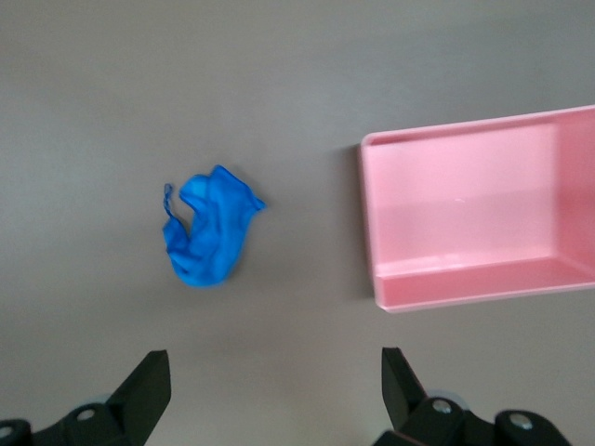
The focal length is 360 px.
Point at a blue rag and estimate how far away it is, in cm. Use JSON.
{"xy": [203, 255], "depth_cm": 57.3}
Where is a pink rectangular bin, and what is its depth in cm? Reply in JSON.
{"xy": [480, 206], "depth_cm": 56.5}
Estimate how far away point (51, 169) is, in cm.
55.8
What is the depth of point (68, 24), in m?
0.515
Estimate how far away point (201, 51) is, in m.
0.521
